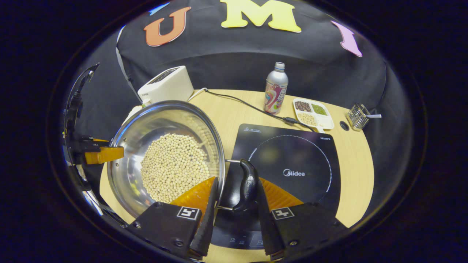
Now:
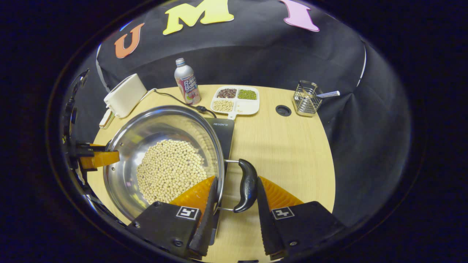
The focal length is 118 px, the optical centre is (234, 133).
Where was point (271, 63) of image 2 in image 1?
[326, 80]
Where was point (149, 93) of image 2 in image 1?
[199, 92]
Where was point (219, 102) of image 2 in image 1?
[302, 115]
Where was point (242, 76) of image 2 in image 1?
[301, 88]
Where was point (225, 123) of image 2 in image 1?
[328, 137]
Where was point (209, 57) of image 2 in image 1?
hidden
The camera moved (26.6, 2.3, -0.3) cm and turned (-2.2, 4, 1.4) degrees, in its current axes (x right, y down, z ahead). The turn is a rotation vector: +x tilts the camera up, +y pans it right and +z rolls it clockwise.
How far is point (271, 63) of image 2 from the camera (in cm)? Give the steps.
In image 1: (326, 80)
Lens distortion: too large to triangulate
Depth by eye ~ 41.1 cm
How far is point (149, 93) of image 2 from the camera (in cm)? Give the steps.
In image 1: (199, 92)
Lens distortion: too large to triangulate
Depth by eye ~ 50.3 cm
